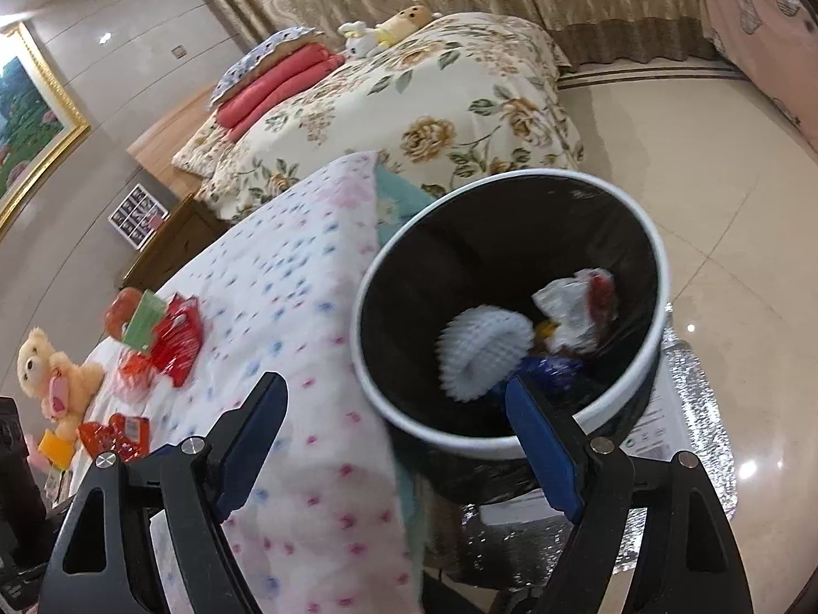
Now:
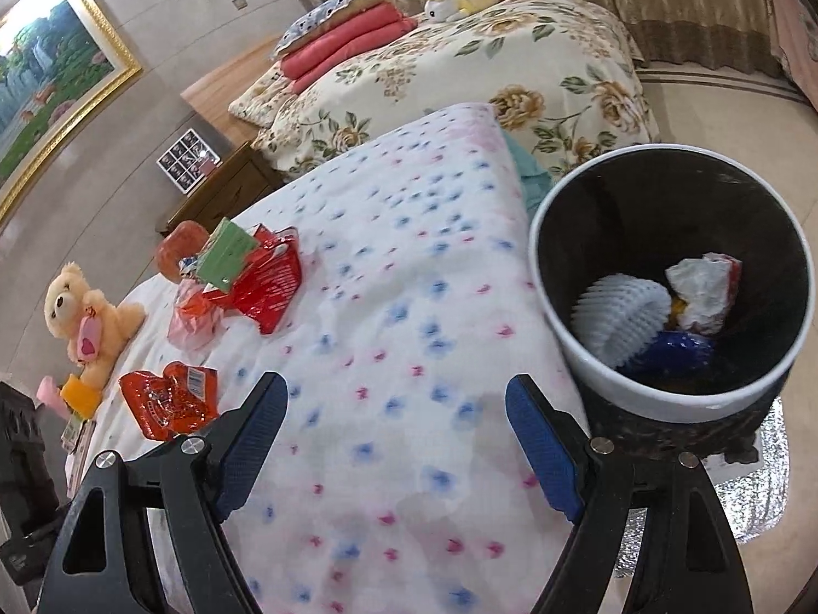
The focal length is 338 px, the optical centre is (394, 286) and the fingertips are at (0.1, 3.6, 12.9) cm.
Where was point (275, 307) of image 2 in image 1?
[182, 366]
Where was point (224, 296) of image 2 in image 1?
[152, 357]
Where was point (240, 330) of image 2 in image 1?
[165, 385]
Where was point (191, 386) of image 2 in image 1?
[128, 432]
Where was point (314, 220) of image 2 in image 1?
[216, 286]
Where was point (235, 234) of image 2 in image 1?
[149, 307]
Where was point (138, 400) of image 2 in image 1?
[91, 445]
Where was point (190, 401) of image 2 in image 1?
[128, 444]
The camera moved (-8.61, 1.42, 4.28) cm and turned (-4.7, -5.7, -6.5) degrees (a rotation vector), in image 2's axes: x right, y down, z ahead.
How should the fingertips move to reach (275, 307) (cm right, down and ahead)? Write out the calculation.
In image 1: (182, 366)
Lens distortion: too large to triangulate
Estimated depth ≈ 24.8 cm
Right of the camera ≈ -9.1 cm
Down from the camera ≈ 1.6 cm
From the fingertips = (right, down, depth) - fingertips = (-9.1, 1.6, 24.8) - (0.1, 3.6, 12.9) = (-9.2, -2.0, 11.9) cm
Would the fingertips close on that exact spot? no
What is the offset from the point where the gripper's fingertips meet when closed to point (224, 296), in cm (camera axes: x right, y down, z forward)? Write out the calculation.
In image 1: (152, 357)
Lens distortion: too large to triangulate
Estimated depth ≈ 29.1 cm
Right of the camera ≈ -16.1 cm
Down from the camera ≈ 1.0 cm
From the fingertips = (right, down, depth) - fingertips = (-16.1, 1.0, 29.1) - (0.1, 3.6, 12.9) = (-16.2, -2.6, 16.2) cm
Would the fingertips close on that exact spot? no
